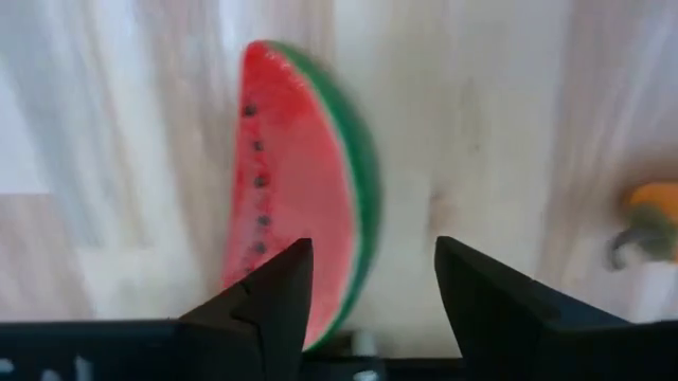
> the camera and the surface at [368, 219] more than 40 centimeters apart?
no
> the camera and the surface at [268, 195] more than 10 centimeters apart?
yes
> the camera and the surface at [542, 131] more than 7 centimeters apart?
yes
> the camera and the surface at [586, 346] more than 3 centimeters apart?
yes
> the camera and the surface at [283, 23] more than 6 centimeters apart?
yes
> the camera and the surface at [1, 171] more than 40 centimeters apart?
no
